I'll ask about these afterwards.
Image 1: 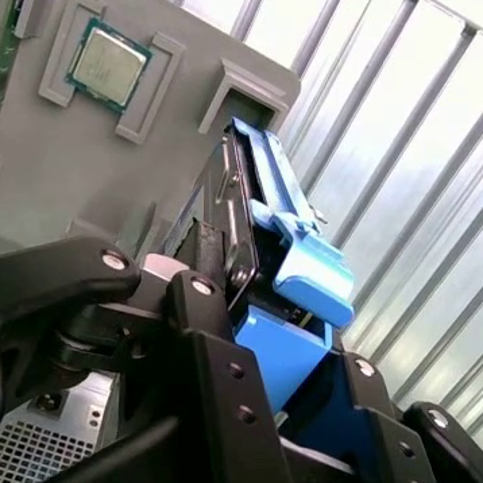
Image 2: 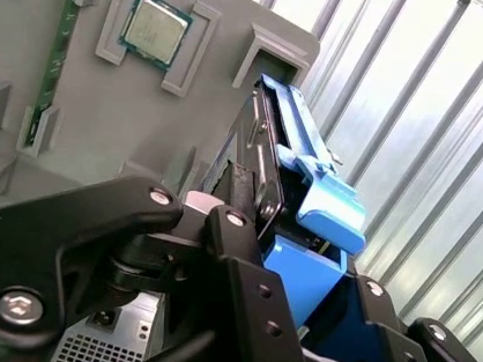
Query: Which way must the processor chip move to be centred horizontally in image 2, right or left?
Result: Right.
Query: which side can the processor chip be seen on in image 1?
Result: Left.
